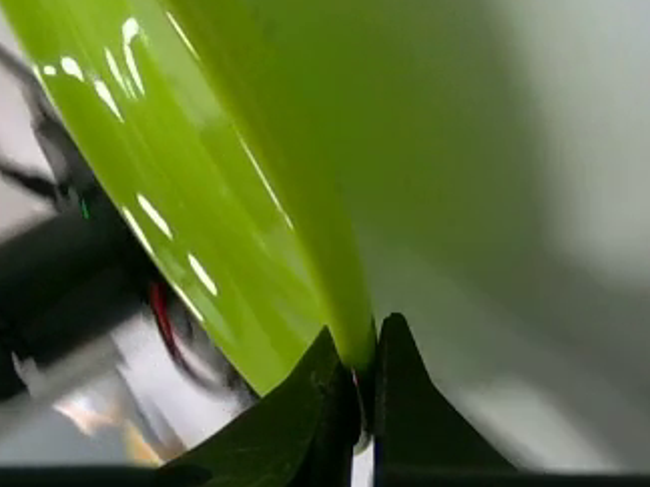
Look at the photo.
Prompt: distance from camera to the spot at (648,365)? (Unit: centimetres)
Response: approximately 11.9 centimetres

Prompt: Is the spot at (45,37) farther from the camera than the spot at (115,313), or is it the other way around?
Response: the spot at (115,313)

Prompt: how far between the spot at (295,389) and the plate at (153,137)
(Unit: centimetres)
Response: approximately 12.1 centimetres

